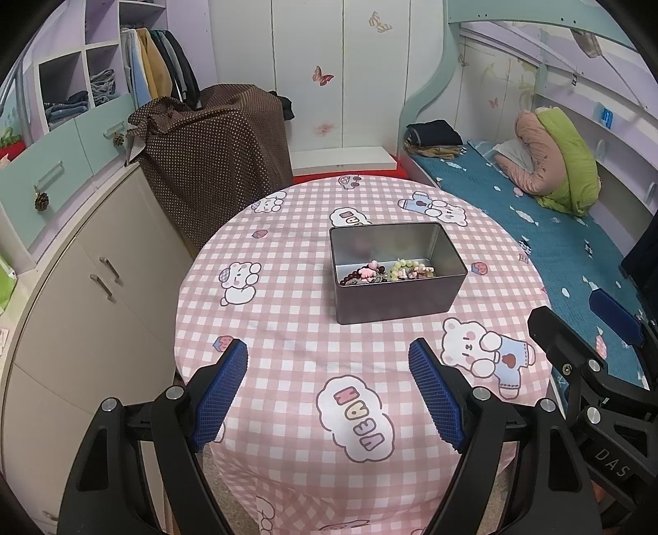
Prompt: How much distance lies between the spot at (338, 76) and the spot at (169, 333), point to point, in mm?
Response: 1610 mm

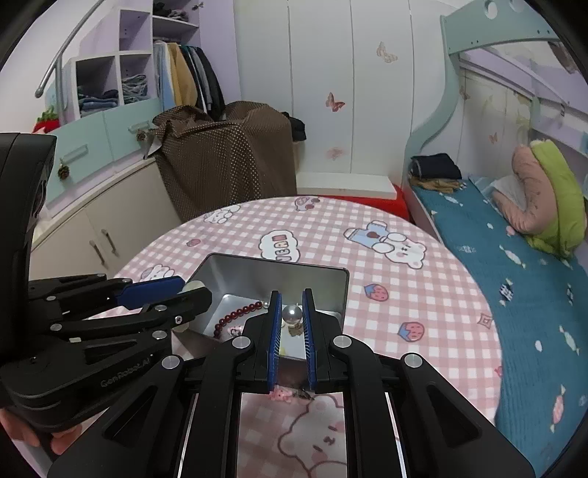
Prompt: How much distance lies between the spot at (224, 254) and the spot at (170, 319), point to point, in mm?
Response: 128 mm

